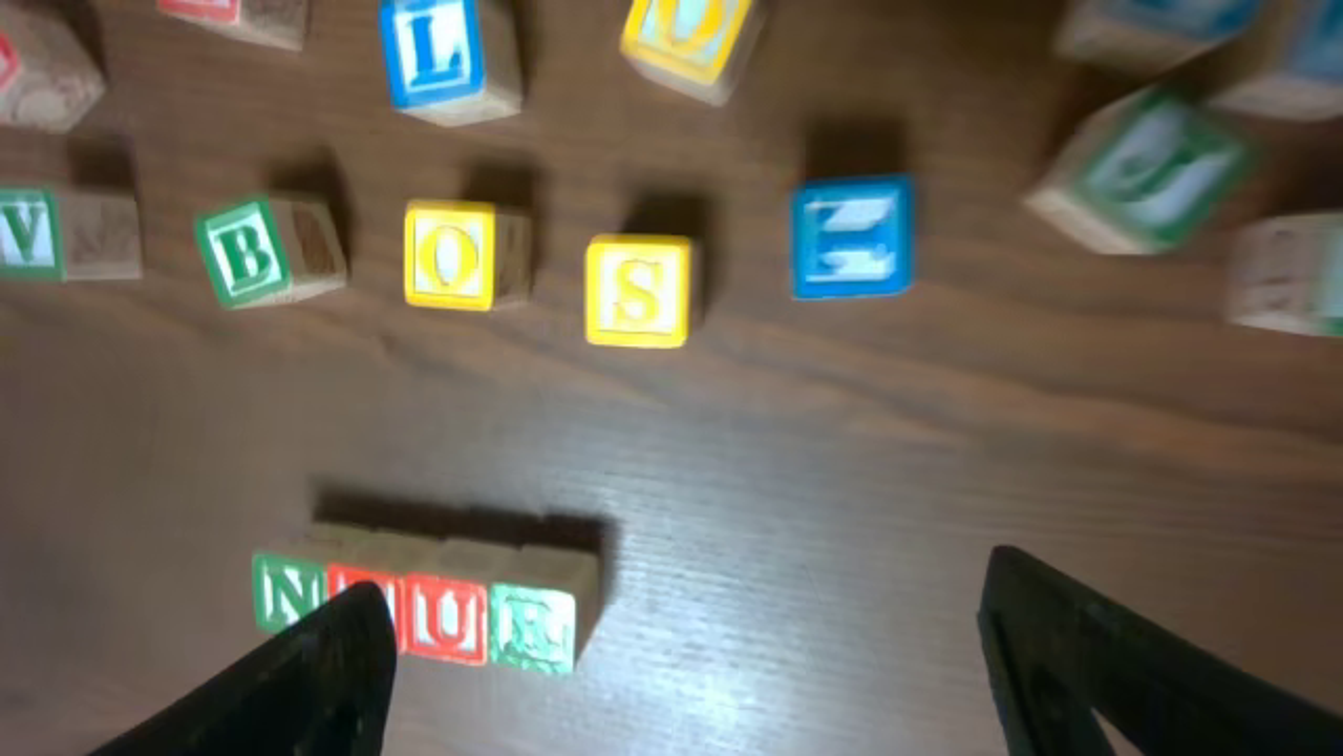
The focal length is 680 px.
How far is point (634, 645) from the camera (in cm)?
25.3
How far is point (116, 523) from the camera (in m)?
0.289
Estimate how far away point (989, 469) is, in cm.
21.9
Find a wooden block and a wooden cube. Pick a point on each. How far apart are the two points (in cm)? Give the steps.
Wooden block: at (267, 242), depth ≈ 21.9 cm
Wooden cube: at (469, 240), depth ≈ 20.6 cm
Difference in the image plane ≈ 6.9 cm
Depth difference = 21.9 - 20.6 = 1.3 cm
Distance = √(difference in the image plane² + depth difference²) = √(6.9² + 1.3²) = 7.0 cm
